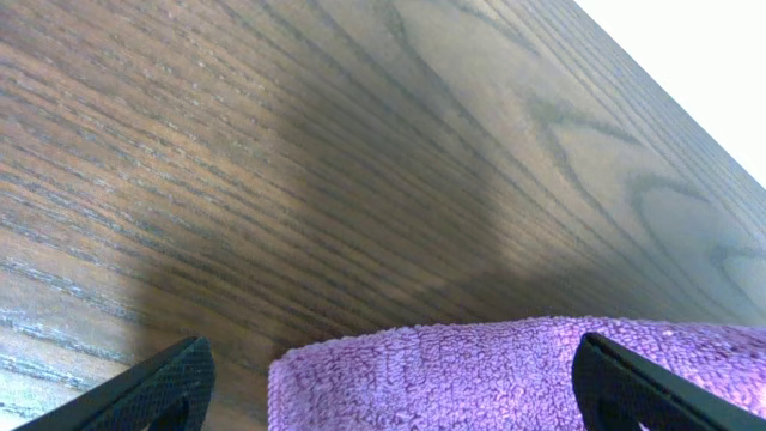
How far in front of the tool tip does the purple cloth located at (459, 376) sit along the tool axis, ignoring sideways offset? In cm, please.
3.2

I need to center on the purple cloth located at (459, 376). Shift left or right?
right

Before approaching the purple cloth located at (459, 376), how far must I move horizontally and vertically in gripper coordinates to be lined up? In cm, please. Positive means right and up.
(2.8, -4.3)

